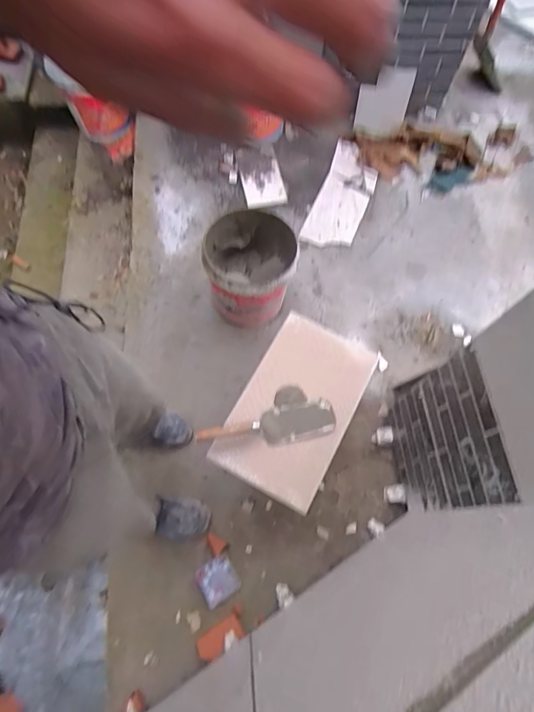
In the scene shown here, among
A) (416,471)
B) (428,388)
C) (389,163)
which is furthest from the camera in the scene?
(389,163)

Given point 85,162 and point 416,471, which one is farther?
point 85,162

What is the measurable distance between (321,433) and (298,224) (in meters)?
1.056

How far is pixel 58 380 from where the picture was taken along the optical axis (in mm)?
458

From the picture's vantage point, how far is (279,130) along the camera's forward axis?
1996 millimetres

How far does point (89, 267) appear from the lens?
6.029 ft

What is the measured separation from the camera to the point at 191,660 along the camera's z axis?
1.201m

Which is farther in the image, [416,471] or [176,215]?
[176,215]

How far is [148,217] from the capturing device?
73.60 inches

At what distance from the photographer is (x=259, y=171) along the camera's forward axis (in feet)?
6.219

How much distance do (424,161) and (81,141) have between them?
5.474ft

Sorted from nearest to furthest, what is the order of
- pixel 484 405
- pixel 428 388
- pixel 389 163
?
pixel 484 405 < pixel 428 388 < pixel 389 163

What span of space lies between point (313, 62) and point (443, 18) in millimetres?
2074

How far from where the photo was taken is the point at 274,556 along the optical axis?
4.400 ft

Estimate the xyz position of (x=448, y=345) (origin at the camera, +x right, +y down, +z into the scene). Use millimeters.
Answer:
(694, -41, 1605)

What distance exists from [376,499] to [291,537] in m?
0.308

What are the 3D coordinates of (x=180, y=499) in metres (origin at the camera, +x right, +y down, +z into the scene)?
(-0.274, 0.457, 1.335)

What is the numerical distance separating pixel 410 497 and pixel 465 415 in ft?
1.455

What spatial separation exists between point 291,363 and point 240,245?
55.7cm

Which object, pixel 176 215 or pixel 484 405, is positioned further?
pixel 176 215

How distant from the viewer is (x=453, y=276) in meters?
1.746

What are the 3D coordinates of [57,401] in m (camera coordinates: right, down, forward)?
(-0.223, 0.048, 0.446)

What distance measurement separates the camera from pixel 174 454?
1416 mm
